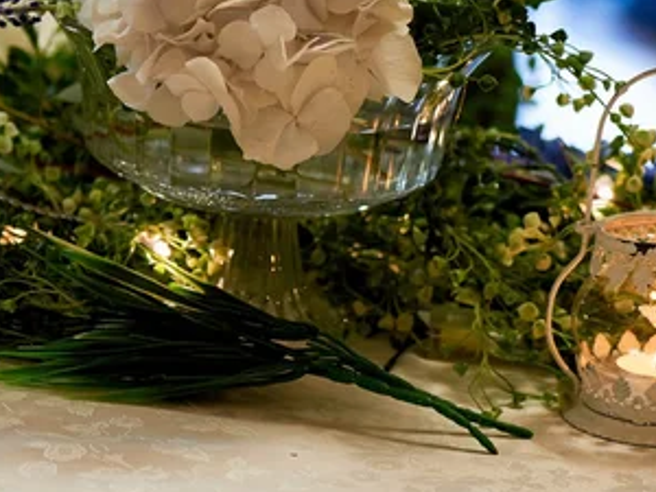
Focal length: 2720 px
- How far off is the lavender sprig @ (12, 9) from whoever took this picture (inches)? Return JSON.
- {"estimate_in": 55.1}
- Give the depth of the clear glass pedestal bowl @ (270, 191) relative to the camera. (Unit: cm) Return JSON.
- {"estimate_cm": 137.9}
